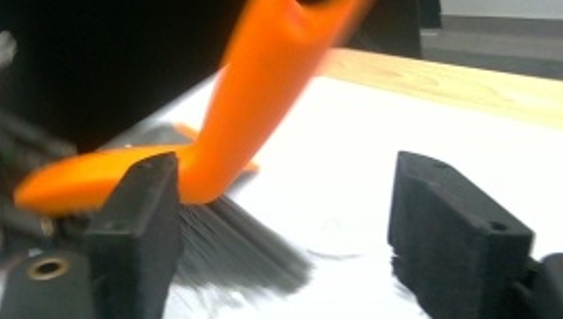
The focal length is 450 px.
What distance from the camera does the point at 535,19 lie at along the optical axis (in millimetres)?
1725

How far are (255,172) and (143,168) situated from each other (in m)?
0.353

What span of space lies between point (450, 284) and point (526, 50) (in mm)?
1737

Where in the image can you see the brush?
(272, 59)

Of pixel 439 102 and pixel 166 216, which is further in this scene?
pixel 439 102

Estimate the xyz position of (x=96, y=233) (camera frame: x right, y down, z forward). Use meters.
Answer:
(-0.029, 0.011, 0.068)

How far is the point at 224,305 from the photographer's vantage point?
331 millimetres

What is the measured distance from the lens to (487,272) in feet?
0.245

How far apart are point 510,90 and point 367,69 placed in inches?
6.69

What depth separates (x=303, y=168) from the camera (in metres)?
0.432

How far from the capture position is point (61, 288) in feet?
0.200

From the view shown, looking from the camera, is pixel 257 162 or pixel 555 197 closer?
pixel 555 197

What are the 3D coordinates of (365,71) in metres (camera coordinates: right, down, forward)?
(0.103, -0.110, 0.574)

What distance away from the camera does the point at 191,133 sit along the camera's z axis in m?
0.543

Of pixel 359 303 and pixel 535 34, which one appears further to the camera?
pixel 535 34

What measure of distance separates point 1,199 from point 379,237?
250 millimetres

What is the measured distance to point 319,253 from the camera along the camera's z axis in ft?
1.125

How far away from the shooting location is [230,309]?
1.070ft
